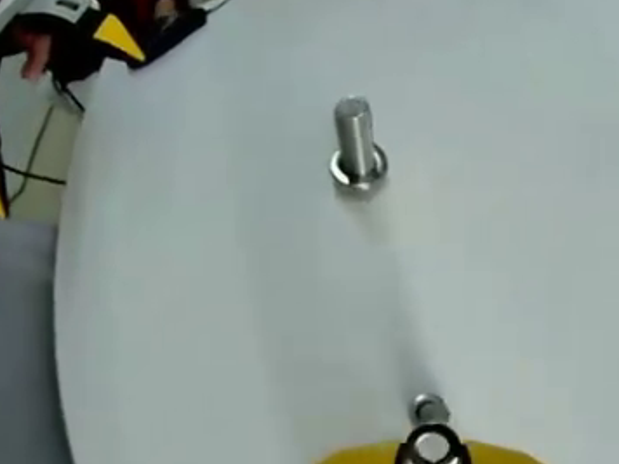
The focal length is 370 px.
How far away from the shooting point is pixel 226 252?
239mm

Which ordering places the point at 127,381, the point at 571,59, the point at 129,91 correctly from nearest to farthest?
the point at 127,381
the point at 571,59
the point at 129,91

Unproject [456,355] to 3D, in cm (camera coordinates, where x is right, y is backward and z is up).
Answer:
(7.7, -17.8, -6.6)

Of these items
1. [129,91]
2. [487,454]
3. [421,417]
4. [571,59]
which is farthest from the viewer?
[129,91]

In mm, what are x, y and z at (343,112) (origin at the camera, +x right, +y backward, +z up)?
(15, -183, 62)

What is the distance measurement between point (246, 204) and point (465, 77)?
20.1 cm

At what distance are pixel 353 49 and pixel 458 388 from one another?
0.292 meters

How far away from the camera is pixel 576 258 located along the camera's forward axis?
185mm

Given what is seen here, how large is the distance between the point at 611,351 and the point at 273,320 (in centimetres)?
20.4

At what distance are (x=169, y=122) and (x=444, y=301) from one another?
28.2cm

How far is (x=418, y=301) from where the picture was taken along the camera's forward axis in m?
0.197

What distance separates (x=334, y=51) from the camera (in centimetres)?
31.4

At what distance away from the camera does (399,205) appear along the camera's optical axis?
0.744 feet

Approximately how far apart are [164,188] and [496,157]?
0.250 metres

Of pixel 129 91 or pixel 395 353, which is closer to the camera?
pixel 395 353

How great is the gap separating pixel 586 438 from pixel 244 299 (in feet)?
0.720

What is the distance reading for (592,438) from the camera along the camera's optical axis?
0.444ft

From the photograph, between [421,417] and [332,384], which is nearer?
[421,417]

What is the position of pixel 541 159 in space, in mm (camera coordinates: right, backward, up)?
(160, -222, 58)

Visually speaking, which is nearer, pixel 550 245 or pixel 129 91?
pixel 550 245

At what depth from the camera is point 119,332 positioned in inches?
9.24

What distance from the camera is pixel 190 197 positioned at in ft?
0.881

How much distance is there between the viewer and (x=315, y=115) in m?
0.278
